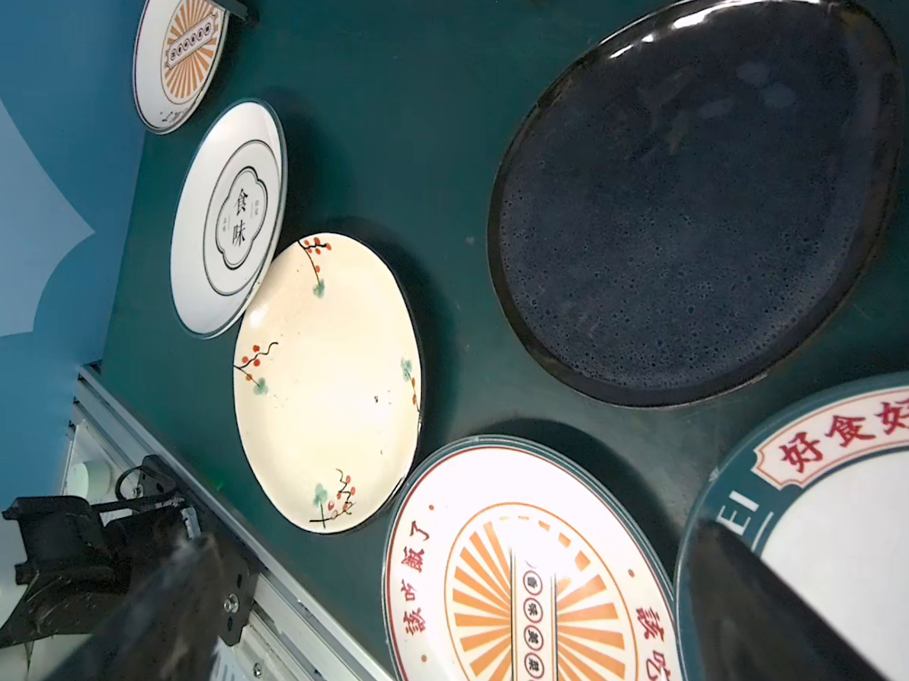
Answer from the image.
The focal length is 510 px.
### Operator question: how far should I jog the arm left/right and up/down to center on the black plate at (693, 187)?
12.1 cm right, then 0.9 cm up.

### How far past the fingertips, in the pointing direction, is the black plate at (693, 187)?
16.8 cm.

